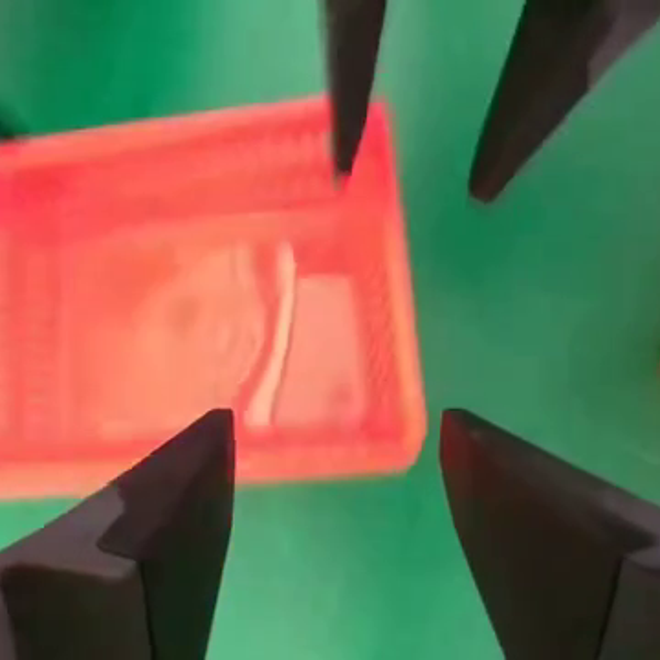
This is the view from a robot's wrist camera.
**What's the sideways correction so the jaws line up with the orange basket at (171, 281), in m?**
Left: 0.057 m

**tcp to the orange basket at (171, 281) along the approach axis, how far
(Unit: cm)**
14.4 cm

